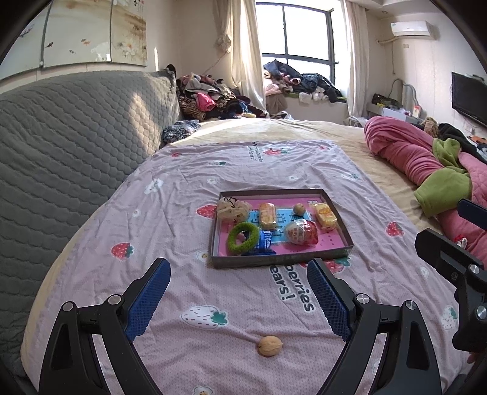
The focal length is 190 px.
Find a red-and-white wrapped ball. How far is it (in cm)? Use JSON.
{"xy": [302, 232], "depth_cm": 37.1}
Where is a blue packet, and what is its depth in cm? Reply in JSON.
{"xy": [265, 242], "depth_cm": 38.1}
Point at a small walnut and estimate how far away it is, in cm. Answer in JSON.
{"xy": [299, 209], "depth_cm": 46.4}
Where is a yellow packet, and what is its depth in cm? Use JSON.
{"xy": [326, 215], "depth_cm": 43.2}
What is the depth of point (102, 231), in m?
0.434
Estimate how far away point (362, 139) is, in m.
1.085
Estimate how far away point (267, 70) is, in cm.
230.1
